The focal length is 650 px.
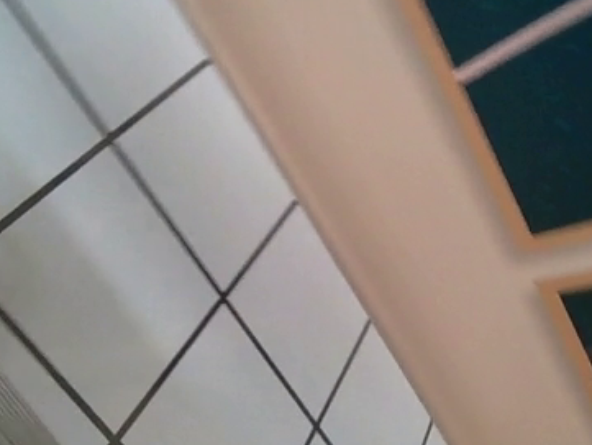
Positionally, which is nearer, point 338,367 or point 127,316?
point 127,316

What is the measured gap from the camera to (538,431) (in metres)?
0.476

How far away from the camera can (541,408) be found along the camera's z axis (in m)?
0.463

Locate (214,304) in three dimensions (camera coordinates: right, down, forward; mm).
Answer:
(-43, 43, 334)

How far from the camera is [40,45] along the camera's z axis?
293 millimetres

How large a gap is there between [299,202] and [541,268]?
6.07 inches

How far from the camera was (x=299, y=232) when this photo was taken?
407mm

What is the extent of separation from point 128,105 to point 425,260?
0.703ft

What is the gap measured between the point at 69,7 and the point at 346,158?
18.1 cm

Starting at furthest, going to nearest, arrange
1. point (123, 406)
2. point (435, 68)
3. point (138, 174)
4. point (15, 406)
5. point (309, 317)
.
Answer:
point (309, 317) > point (435, 68) > point (138, 174) > point (123, 406) > point (15, 406)

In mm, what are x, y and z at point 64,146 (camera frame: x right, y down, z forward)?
(-104, -34, 289)

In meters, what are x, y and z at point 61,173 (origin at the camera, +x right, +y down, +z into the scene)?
(-0.104, -0.022, 0.285)

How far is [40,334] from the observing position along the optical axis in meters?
0.255

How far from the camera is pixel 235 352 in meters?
0.338

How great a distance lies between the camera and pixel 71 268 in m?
0.275

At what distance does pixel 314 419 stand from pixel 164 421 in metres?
0.111

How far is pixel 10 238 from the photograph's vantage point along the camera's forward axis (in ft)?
0.842

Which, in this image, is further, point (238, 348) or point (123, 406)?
point (238, 348)

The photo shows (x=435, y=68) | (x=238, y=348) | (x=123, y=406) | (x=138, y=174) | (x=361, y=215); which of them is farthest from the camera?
(x=361, y=215)

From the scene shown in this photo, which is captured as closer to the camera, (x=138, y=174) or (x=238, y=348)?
(x=138, y=174)

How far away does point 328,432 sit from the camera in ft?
1.249

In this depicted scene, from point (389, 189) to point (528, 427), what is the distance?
0.217 m

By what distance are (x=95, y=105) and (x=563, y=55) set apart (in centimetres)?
23.0
